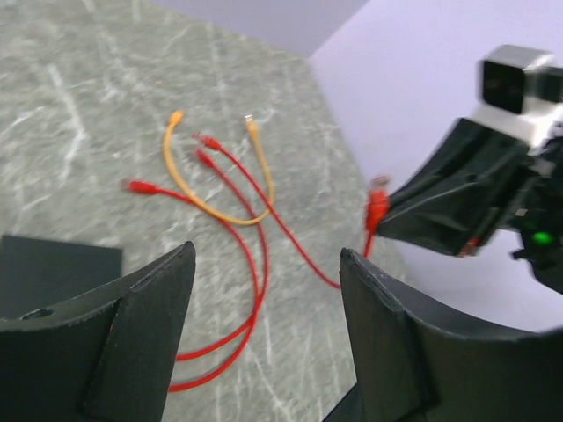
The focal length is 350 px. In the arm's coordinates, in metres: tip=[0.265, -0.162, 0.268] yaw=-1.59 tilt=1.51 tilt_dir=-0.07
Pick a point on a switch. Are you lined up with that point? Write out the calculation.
Switch: pixel (53, 268)
Where the gripper would land if it went straight down: (83, 352)
Offset right in the image ≈ -0.051 m
Offset up in the image ≈ 0.057 m
Image right, in the arm's axes = (cos(yaw), sin(yaw)) = (cos(-1.59), sin(-1.59)) = (-0.019, -1.000)
Image up, in the arm's axes = (-sin(yaw), cos(yaw)) = (1.000, -0.019)
Move = offset right × image right + offset up × image up = -0.051 × (-0.019, -1.000) + 0.057 × (1.000, -0.019) = (0.058, 0.050) m
Target = tip + move = (0.265, -0.162) + (0.058, 0.050) = (0.323, -0.112) m
Distance to move = √(0.058² + 0.050²) = 0.077 m
Lined up (within 0.02 m)? 0.077 ≥ 0.02, so no
